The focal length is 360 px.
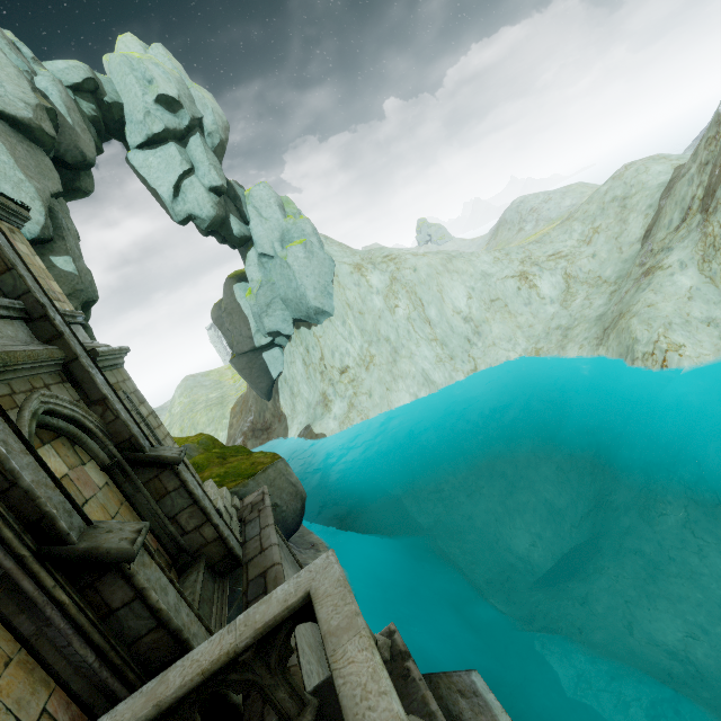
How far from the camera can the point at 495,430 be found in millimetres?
23359

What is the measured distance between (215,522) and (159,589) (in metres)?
3.09

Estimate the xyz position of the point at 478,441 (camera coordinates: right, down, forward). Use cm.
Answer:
(770, 527, 2358)

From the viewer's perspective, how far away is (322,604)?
3352mm

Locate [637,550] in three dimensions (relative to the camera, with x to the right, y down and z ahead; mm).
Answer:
(11280, 7742, 14703)

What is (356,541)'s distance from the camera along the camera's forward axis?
1667 cm

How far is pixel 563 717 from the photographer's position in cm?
1005

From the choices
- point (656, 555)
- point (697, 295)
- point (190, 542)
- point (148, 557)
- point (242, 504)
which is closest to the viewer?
point (148, 557)

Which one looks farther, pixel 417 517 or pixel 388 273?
pixel 388 273

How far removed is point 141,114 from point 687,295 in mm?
30760

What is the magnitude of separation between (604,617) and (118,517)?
15.9 meters

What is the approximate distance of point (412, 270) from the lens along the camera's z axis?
2755cm

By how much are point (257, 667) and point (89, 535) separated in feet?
7.64

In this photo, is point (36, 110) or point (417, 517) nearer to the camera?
point (36, 110)

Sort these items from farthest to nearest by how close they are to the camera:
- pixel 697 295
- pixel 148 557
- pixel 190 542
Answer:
pixel 697 295, pixel 190 542, pixel 148 557

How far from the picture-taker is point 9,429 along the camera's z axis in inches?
154

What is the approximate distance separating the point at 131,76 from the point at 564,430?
32735 mm

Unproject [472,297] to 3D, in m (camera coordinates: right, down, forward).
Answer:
(8.22, -4.59, 26.44)

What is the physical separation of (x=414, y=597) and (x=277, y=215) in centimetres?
2674

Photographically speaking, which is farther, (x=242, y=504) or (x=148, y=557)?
(x=242, y=504)

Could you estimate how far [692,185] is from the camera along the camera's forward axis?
17297mm

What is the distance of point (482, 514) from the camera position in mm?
21109

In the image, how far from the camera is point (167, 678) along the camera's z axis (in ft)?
11.3
